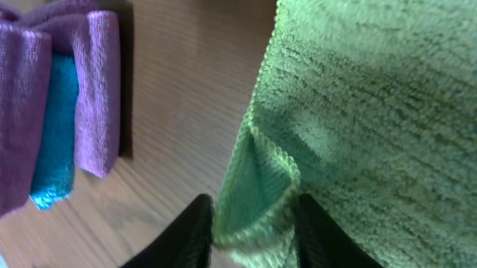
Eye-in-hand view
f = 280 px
Input: How far are the fingers' ends from the green cloth at pixel (384, 128)?
Output: About 2.1in.
Input: If the hand keeps moving straight where it points, how far until the fingertips are level with the purple cloth at pixel (66, 28)?
Output: The purple cloth at pixel (66, 28): 4.8in.
Input: wrist cam: the purple cloth at pixel (66, 28) above or below the jaws' center line, how far
Output: Estimate: 1.8in up.
Input: How far should the hand move laterally to line up with the purple cloth at pixel (66, 28)?
Output: Around 5.0in to the left.
